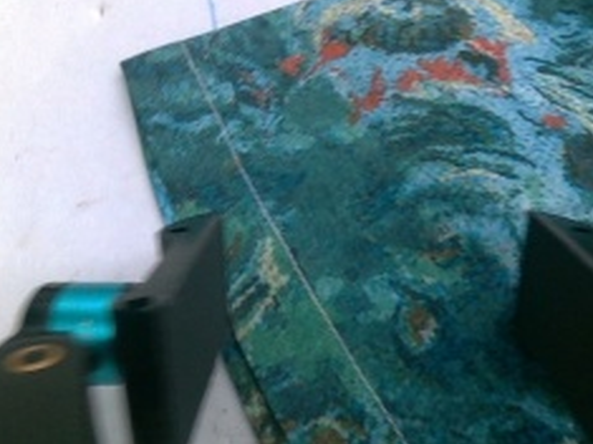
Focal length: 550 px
how far away is the sleeve hem at pixel column 296, row 273 from the camera in this shot
11.6cm

How far does the point at column 210, row 412 lie from the point of view of this shot?
10.2cm

Give me the depth of the point at column 382, row 152.
13.0cm

If I'm looking through this camera, how far away is the point at column 450, row 56?
14.4cm

Check: the point at column 407, row 291 nearer than 5cm to camera? True or false?
False

Find the distance between the point at column 364, row 180 and the camera.
12.6cm

At what distance from the camera does the point at column 165, row 293 appear?
7.1cm

Distance of the point at column 548, row 157 from camera < 6cm? True or false?
False

